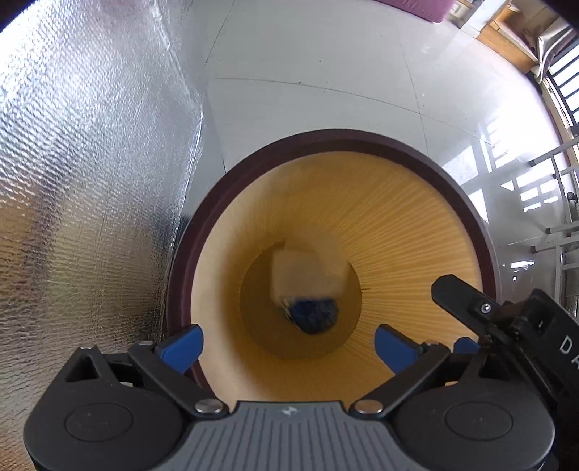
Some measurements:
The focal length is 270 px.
**Check the photo: how much farther is the surface at [500, 180] than the surface at [418, 177]? In cm, please. A rough figure will do. Reply in plain English.**
66 cm, approximately.

**How much more distant than the surface at [135, 360] is the surface at [406, 78]? In cm, please. A rough figure will do. Reply in plain English.**
Around 75 cm deeper.

**Compute the depth of the surface at [207, 246] in camera coordinates. In cm, please. A rough figure will do. Reply in plain English.**
Looks like 16 cm.

